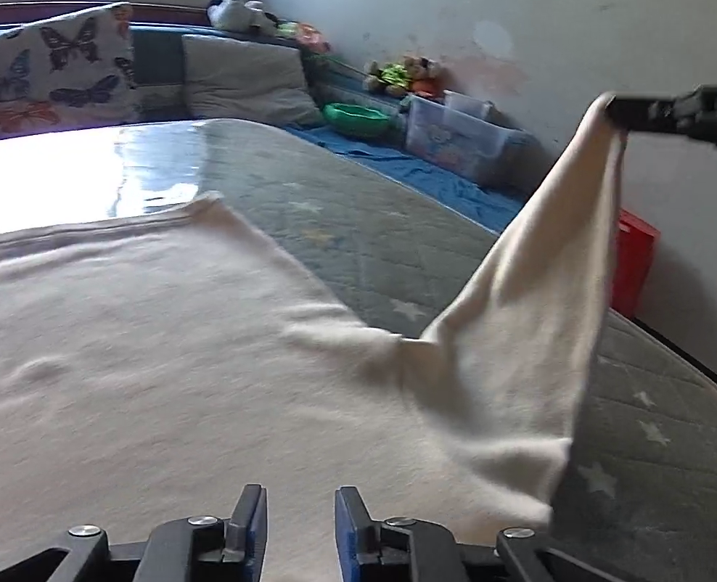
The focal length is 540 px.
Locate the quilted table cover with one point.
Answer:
(371, 220)

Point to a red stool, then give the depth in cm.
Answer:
(636, 257), 168.4 cm

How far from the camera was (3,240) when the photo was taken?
11.49 inches

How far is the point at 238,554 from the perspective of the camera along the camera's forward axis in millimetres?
91

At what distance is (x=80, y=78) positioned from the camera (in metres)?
1.587

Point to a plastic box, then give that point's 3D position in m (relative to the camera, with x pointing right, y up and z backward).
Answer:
[458, 137], at (0.397, 0.608, -2.052)

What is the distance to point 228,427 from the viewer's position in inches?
8.28

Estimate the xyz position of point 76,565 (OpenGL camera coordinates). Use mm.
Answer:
(-45, -43, -69)

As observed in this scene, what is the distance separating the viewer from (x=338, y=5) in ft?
8.342

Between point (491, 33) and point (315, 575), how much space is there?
93.27 inches

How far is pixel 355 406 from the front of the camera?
24.0 centimetres

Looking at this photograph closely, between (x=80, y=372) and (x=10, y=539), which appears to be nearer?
(x=10, y=539)

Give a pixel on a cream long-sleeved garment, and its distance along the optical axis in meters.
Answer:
(95,351), 0.230 meters

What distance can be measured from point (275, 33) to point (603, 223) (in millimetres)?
2432

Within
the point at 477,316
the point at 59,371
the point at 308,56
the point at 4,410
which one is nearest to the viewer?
the point at 4,410

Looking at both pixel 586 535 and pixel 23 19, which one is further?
pixel 23 19

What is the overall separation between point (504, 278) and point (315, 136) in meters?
1.879

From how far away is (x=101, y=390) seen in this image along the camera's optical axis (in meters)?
0.209

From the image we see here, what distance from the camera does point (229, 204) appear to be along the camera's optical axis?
430mm

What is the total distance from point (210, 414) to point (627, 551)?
0.669ft

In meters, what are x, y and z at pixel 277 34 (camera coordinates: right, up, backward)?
(-0.348, 1.225, -2.339)
